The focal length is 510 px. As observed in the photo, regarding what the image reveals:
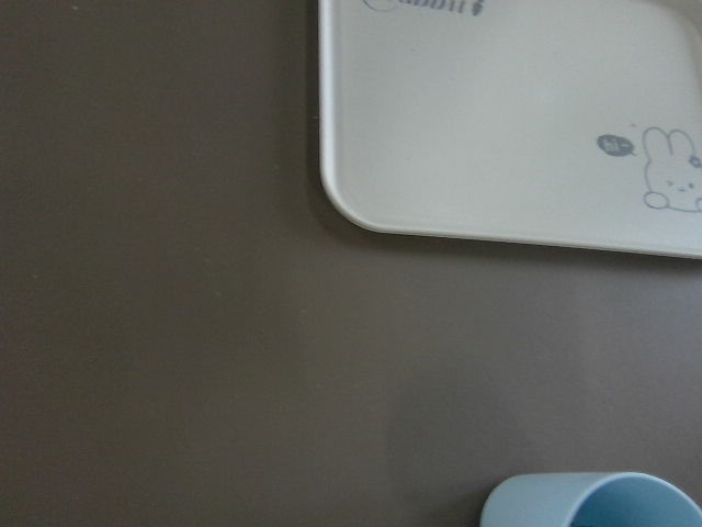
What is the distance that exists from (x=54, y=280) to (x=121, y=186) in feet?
0.19

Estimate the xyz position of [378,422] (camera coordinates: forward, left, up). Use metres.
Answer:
(0.268, -0.014, -0.082)

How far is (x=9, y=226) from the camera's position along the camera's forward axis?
0.26m

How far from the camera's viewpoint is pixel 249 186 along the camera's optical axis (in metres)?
0.29

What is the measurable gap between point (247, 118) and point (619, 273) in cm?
24.9

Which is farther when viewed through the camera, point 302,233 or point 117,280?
point 302,233

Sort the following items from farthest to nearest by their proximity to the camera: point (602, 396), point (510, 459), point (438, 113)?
point (438, 113)
point (602, 396)
point (510, 459)

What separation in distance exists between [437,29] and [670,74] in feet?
0.60

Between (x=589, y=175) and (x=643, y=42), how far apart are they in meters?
0.13

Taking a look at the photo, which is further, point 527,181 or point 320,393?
point 527,181

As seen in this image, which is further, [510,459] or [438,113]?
[438,113]

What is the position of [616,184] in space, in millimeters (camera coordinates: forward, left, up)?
(340, -177, 54)

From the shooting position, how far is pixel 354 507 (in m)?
0.25

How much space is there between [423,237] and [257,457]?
151mm

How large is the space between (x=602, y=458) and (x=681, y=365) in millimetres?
83

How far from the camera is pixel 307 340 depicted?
0.27 metres

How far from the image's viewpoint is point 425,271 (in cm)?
29.6

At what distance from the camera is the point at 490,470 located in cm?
27.3

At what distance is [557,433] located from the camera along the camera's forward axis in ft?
0.94

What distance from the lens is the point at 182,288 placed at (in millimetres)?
265

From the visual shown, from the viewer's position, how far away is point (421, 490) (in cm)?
26.3

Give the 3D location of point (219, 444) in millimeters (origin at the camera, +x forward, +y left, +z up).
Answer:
(249, 64, -87)

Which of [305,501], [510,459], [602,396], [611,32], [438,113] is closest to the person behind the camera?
[305,501]
